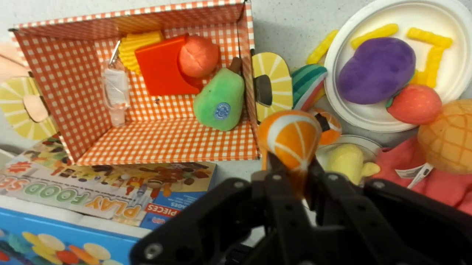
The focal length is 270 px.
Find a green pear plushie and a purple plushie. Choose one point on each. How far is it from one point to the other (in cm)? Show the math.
Green pear plushie: pixel (221, 101), depth: about 33.8 cm
Purple plushie: pixel (378, 70), depth: about 30.1 cm
Difference across the image: about 17.9 cm
Depth difference = 33.8 - 30.1 = 3.7 cm
Distance = sqrt(difference across the image^2 + depth difference^2) = sqrt(17.9^2 + 3.7^2) = 18.3 cm
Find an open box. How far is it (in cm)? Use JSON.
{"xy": [165, 141], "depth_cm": 37.6}
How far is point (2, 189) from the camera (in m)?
0.332
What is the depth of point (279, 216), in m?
0.093
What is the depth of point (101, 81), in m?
0.395
